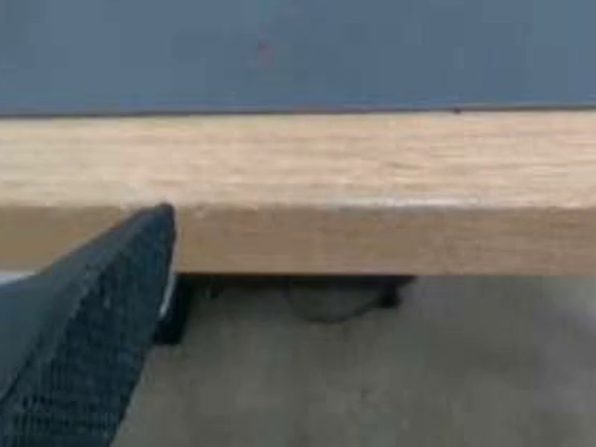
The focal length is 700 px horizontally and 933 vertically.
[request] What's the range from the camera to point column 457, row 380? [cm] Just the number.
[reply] 105.9
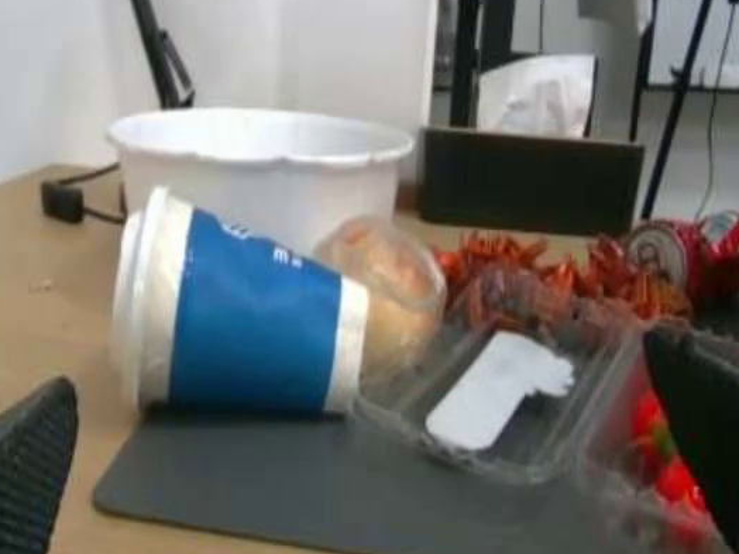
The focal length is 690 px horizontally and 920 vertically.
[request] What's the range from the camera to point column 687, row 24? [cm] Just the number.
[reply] 242.1
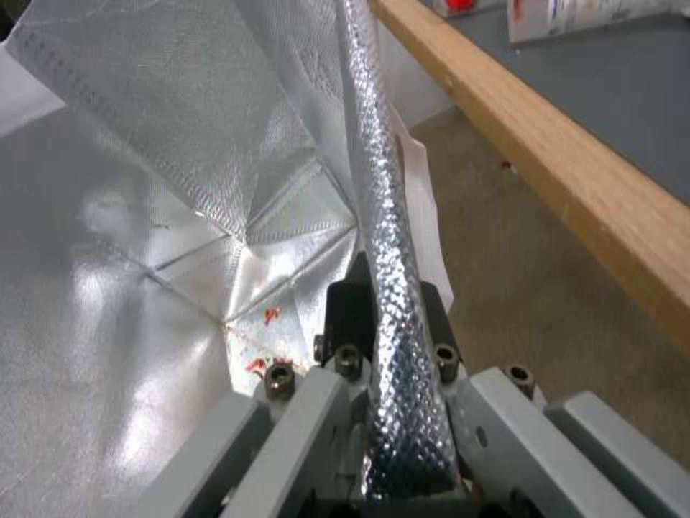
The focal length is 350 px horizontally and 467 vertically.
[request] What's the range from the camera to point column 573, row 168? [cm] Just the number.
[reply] 19.9
